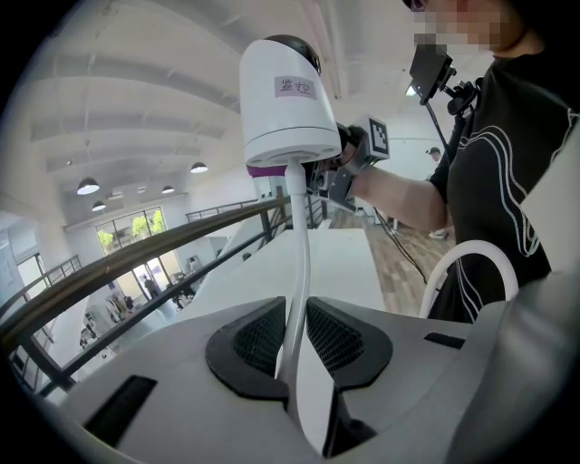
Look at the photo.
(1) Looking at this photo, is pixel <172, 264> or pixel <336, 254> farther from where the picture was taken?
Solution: pixel <172, 264>
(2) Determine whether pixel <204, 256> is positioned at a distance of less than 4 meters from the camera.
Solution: nope
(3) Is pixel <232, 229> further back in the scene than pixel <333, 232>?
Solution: yep
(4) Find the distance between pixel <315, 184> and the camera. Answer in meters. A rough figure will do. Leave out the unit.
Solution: 0.2
